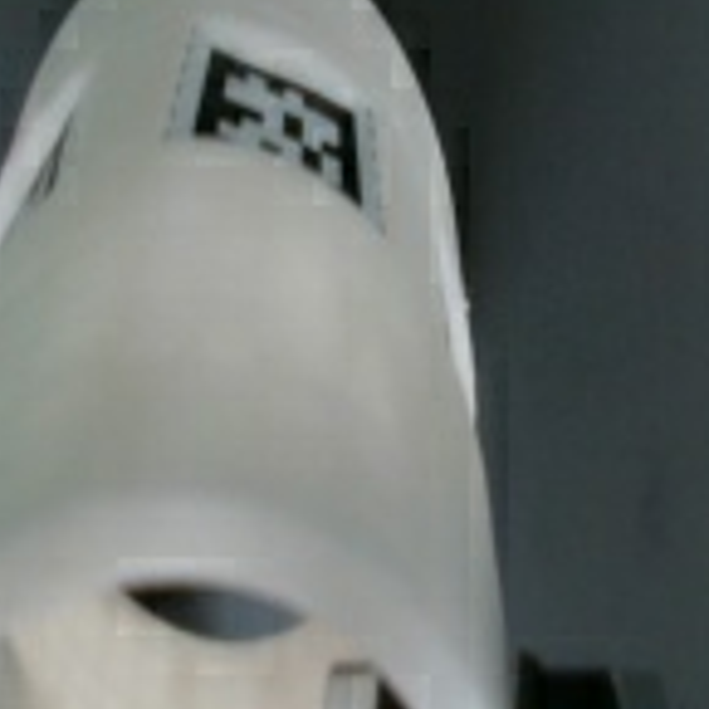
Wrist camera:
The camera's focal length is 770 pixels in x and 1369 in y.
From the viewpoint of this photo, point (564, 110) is 15.0 centimetres away.
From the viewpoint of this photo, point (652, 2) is 14.4 centimetres away.
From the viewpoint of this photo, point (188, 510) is 7.2 centimetres away.
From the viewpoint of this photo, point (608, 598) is 17.2 centimetres away.
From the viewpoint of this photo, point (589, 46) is 14.7 centimetres away.
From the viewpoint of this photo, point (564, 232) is 15.6 centimetres away.
